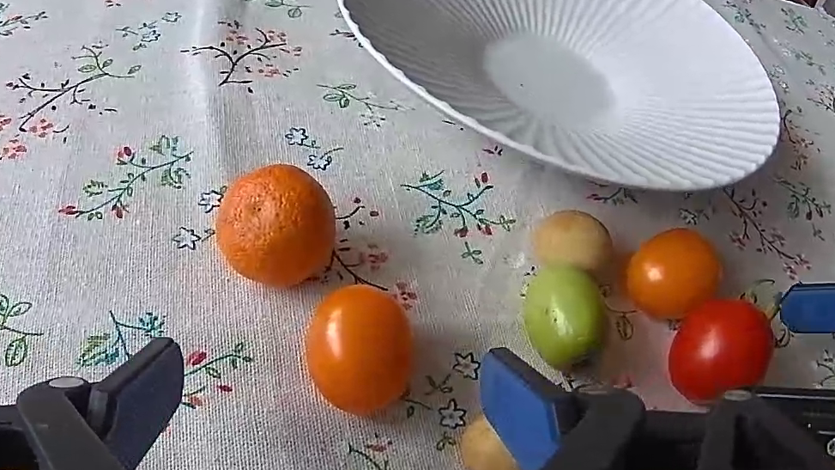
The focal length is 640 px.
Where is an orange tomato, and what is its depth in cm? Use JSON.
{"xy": [360, 330], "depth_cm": 16.4}
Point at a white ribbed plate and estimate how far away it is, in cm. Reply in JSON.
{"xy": [542, 35], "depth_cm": 30.6}
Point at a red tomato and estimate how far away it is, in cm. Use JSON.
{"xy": [723, 341], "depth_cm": 16.7}
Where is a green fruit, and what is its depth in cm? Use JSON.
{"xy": [561, 310], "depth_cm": 18.0}
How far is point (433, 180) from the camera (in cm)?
23.8
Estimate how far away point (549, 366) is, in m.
0.188
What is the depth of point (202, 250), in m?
0.206
